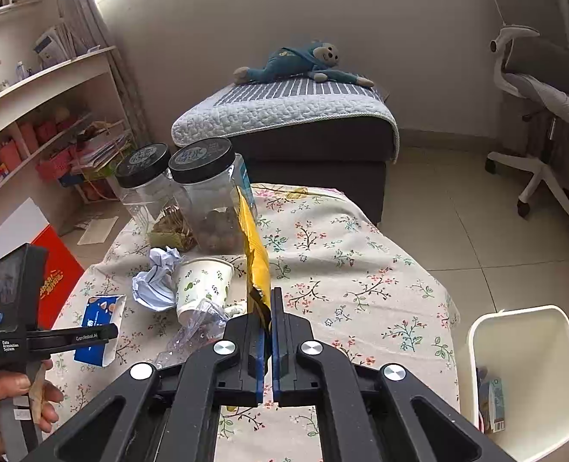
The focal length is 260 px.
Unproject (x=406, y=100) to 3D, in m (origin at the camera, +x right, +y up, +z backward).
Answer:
(0.564, 0.591, -1.012)

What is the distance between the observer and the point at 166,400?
0.060 meters

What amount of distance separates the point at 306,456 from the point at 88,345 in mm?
231

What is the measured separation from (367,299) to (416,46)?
1.116m

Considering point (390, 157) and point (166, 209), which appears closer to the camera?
point (166, 209)

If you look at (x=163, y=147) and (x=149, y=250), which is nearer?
(x=163, y=147)

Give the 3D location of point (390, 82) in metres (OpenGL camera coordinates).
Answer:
(0.478, 0.653, -0.970)

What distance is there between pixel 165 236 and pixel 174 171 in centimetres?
13.4

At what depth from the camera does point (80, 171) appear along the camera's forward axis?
0.959 meters

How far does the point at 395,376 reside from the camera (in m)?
0.063

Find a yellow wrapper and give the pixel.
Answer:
(254, 250)

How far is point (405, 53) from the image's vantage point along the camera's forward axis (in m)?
0.863

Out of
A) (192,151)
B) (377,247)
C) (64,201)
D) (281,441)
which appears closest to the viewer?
(281,441)

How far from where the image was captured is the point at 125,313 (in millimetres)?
335

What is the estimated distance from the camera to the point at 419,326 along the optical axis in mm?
275

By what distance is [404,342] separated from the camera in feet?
0.868

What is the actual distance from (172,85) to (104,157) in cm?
47.5

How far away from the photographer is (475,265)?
61.6cm
